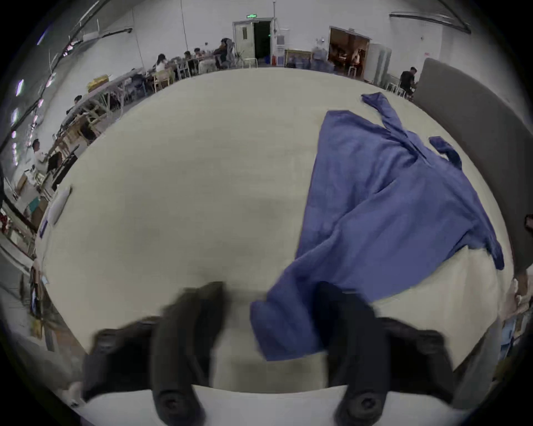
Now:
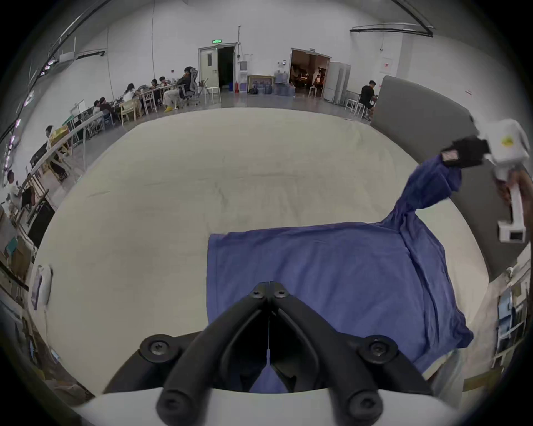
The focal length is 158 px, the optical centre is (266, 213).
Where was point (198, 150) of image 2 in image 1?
[253, 84]
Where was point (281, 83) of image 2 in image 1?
[319, 59]
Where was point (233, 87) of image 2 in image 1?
[270, 60]
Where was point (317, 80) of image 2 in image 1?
[356, 60]
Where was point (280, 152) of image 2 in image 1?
[336, 93]
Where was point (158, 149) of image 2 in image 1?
[208, 86]
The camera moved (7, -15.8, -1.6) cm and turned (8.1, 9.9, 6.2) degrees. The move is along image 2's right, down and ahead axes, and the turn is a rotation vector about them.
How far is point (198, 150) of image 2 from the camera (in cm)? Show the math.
Match in image 1: (253, 84)
Lens distortion: too large to triangulate
Estimated depth ≈ 49.9 cm
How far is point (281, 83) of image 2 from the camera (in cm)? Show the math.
Match in image 1: (319, 59)
Lens distortion: too large to triangulate
Estimated depth ≈ 457.5 cm
